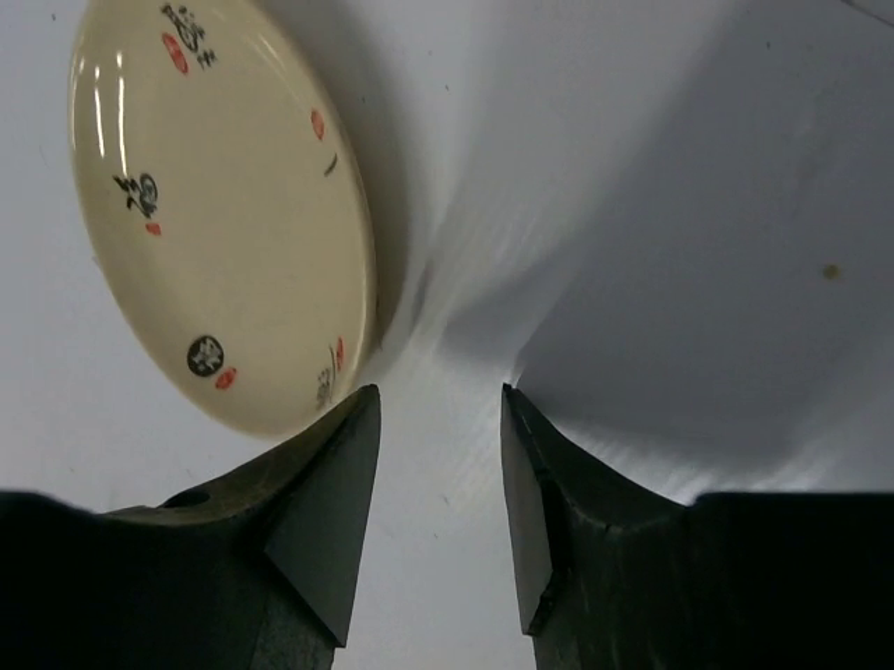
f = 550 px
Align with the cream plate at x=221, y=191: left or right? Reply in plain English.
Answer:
I'm going with left.
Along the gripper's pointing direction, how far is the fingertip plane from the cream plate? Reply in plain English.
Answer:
The cream plate: 0.073 m.
